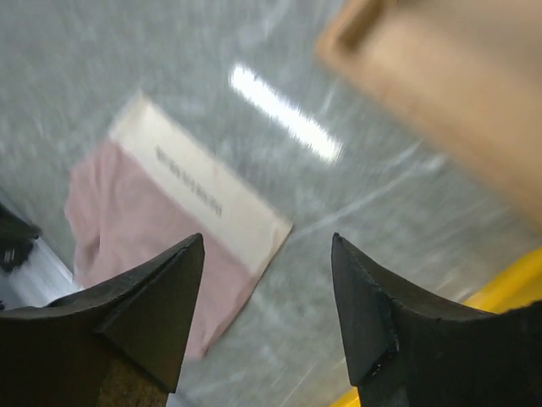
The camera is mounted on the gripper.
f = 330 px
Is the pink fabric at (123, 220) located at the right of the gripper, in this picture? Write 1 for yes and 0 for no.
0
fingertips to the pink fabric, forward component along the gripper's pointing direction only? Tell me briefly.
Still 0.195m.
